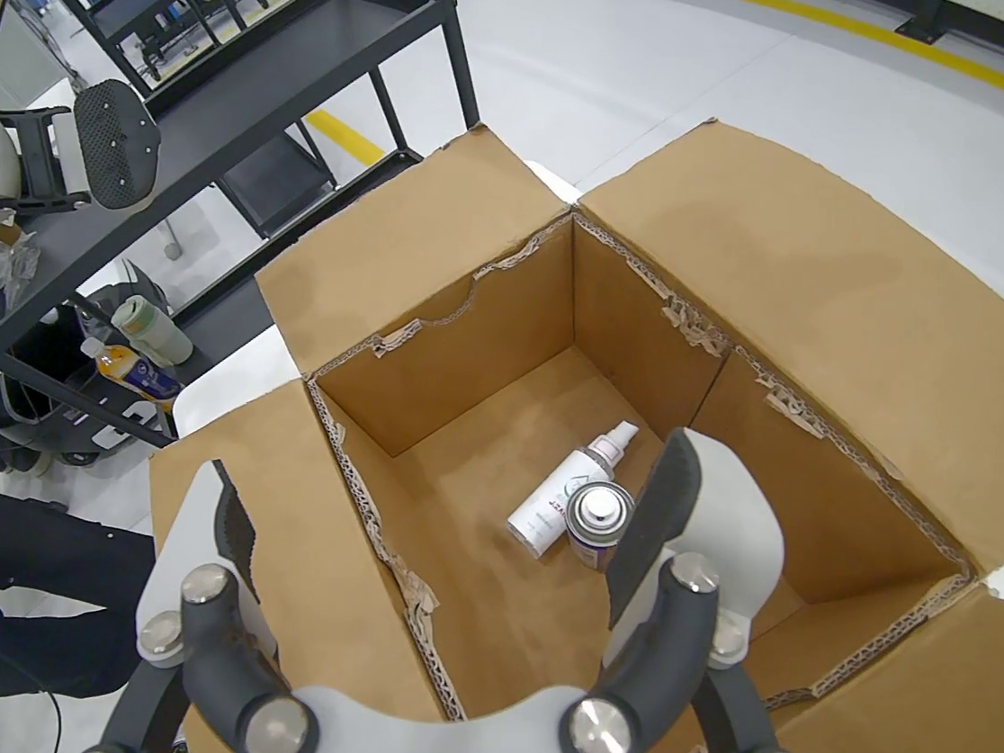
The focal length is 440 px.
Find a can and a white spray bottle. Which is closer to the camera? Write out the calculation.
Can: pixel (598, 514), depth ≈ 26.3 cm
White spray bottle: pixel (538, 524), depth ≈ 33.1 cm
Comparison: 26.3 < 33.1
Answer: can
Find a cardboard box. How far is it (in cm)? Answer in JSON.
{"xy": [466, 326], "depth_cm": 34.7}
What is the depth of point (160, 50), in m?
2.486
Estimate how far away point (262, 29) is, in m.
0.665
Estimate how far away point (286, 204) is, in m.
1.362
